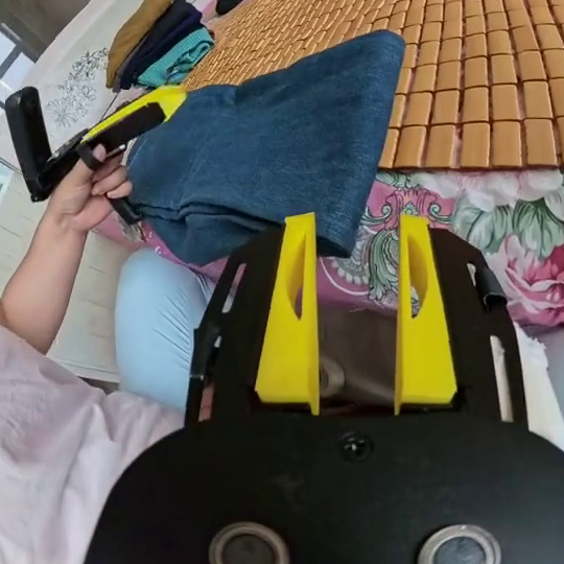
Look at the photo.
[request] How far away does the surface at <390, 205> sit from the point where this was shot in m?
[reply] 0.206 metres
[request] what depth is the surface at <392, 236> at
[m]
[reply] 0.204 metres
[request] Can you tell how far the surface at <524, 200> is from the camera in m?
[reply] 0.138 metres
